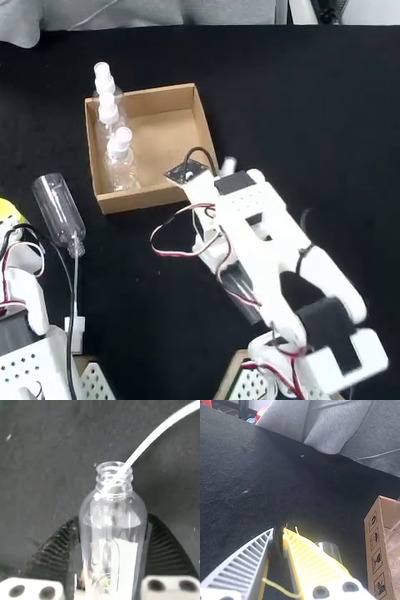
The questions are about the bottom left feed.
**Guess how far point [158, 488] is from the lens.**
Approx. 5.1in.

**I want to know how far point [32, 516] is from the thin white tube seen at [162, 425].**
Approx. 4.7in.

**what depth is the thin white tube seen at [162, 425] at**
Approx. 4.1in.

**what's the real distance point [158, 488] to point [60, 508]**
Approx. 3.0in.

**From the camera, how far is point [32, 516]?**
Approx. 6.3in.

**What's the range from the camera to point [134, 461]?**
Approx. 4.7in.

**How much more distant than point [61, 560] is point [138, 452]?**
Approx. 0.8in.

